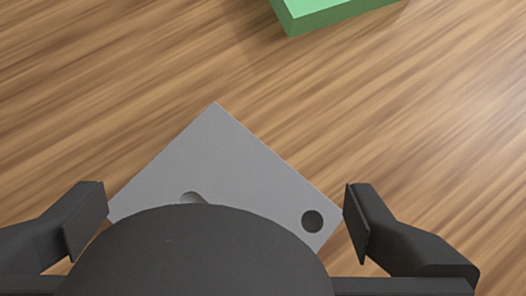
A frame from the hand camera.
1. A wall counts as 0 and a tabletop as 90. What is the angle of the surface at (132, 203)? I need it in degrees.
90°
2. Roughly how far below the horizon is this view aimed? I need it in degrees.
72°
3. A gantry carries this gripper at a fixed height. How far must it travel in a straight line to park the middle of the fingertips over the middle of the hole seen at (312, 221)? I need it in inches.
2 inches
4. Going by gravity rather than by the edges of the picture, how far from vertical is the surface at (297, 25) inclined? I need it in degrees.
0°
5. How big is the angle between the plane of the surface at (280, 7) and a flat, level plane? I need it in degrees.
90°
